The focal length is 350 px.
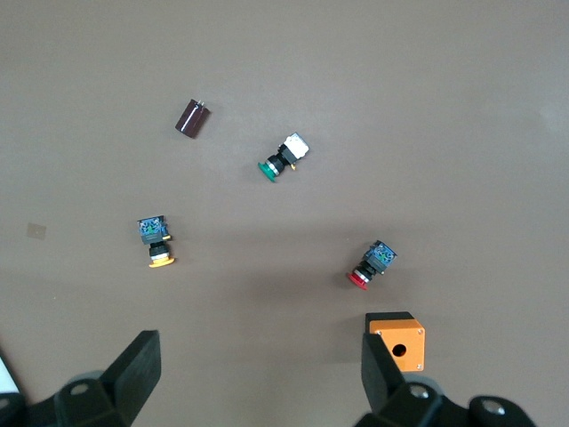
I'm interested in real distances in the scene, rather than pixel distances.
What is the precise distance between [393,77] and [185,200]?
14.99 inches

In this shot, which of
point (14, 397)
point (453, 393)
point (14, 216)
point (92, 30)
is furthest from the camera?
point (453, 393)

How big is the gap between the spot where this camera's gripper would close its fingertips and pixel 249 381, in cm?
49.3

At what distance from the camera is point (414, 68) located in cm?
53.0

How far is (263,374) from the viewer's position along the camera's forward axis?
1.952 ft

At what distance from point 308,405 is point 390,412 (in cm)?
57.9

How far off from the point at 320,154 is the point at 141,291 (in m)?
0.373

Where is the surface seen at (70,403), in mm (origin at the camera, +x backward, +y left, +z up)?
(-100, 63, -55)

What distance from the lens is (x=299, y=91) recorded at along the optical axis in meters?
0.533

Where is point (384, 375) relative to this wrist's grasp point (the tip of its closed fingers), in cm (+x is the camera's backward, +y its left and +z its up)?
(4.9, -4.4, 0.6)

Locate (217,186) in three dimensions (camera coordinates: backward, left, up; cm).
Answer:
(-55.2, 11.1, 4.6)

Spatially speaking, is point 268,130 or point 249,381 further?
point 249,381

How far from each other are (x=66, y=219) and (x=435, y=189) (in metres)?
0.603

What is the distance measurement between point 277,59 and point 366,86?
144 millimetres

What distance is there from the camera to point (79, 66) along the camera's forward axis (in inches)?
20.73

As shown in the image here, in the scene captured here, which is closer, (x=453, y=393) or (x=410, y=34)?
(x=410, y=34)

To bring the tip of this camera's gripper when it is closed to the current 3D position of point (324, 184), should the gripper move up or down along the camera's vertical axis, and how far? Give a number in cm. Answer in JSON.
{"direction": "up", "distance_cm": 10.8}

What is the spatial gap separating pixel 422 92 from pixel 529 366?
0.508m

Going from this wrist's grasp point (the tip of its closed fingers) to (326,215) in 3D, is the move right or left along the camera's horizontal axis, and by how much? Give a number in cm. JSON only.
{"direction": "right", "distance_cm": 7.6}

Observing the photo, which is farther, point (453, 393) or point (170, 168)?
point (453, 393)

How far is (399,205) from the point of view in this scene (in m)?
0.558

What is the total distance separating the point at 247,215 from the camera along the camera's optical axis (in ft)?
1.833

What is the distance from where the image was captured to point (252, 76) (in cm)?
53.0

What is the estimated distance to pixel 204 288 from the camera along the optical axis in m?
0.575

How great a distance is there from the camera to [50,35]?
520 mm

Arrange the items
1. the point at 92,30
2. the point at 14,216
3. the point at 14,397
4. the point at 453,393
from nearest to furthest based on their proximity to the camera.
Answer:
the point at 14,397, the point at 92,30, the point at 14,216, the point at 453,393

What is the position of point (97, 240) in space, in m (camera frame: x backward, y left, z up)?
(-0.563, 0.312, -0.042)
